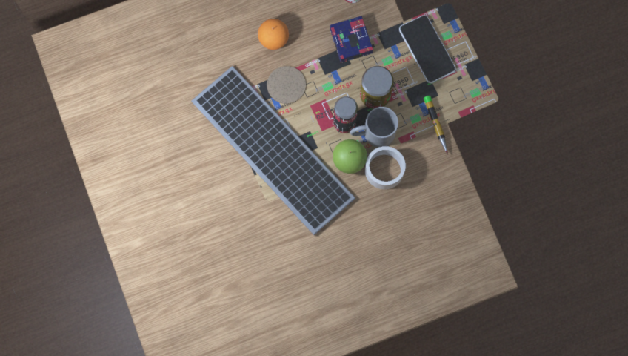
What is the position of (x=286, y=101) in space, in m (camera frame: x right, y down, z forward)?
(-0.066, -0.182, 2.897)

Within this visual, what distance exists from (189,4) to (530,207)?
4.191ft

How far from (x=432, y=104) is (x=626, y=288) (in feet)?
3.53

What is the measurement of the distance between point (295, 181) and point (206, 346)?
43.1 cm

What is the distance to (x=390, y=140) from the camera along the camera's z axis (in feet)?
9.34

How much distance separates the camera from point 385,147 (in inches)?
111.29

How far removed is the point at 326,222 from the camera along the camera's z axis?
2.82 metres

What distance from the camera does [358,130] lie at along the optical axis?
9.227ft

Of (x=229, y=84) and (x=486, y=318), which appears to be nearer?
(x=229, y=84)

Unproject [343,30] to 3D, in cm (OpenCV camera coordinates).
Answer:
(7.0, -35.2, 290.9)

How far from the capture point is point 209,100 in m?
2.88

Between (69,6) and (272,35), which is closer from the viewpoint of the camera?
(272,35)

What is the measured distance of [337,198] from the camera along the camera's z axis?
283.5cm

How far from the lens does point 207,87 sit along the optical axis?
9.499 ft

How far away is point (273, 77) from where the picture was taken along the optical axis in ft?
9.55

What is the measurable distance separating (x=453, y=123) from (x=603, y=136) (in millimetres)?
456

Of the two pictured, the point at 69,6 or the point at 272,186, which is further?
the point at 69,6
